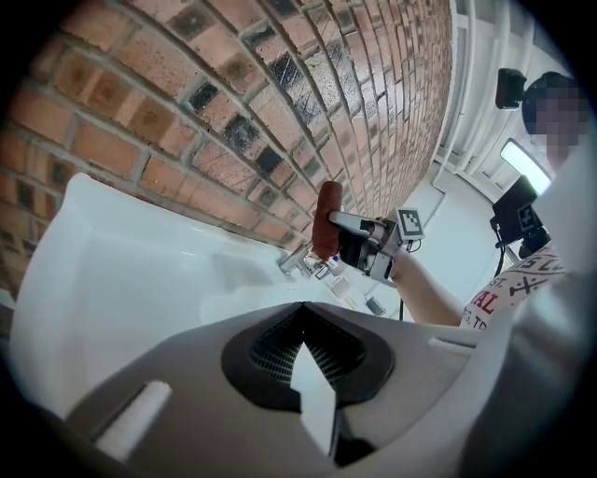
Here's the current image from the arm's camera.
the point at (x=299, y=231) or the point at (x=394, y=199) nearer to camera the point at (x=299, y=231)
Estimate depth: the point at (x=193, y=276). 19.1 cm
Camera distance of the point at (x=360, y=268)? 27.6 cm
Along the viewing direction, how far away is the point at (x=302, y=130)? 23.4 cm
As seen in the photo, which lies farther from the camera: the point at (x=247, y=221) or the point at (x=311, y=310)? the point at (x=247, y=221)
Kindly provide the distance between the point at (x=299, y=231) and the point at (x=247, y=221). 20.2 cm
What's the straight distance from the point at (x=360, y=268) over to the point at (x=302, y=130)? 30.1 cm
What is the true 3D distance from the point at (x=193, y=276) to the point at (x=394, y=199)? 136.8 cm
